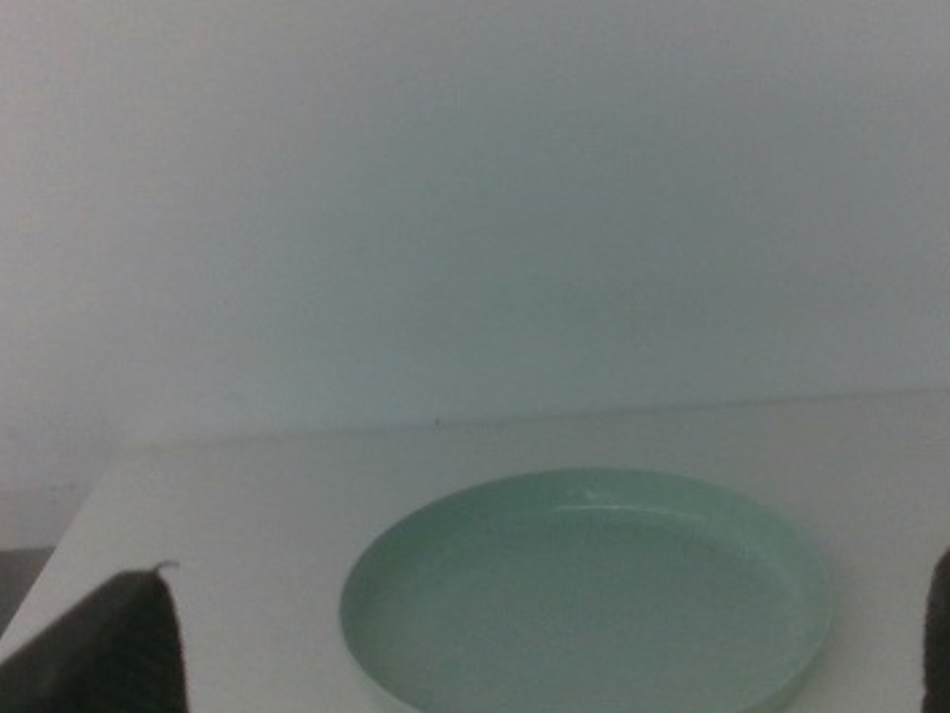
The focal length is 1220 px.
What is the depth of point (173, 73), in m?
0.578
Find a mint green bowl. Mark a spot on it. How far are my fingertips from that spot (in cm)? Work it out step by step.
Where the fingertips would meet: at (568, 634), depth ≈ 11.9 cm
Mint green bowl: at (593, 620), depth ≈ 46.7 cm
Ahead = object depth - fingertip depth = 46.7 - 11.9 = 34.8 cm
Right of the fingertips ≈ 2.1 cm
Down from the fingertips ≈ 7.8 cm
Total distance = sqrt(ahead^2 + right^2 + down^2) = sqrt(34.8^2 + 2.1^2 + 7.8^2) = 35.7 cm
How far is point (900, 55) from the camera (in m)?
0.588
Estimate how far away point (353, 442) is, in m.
0.642
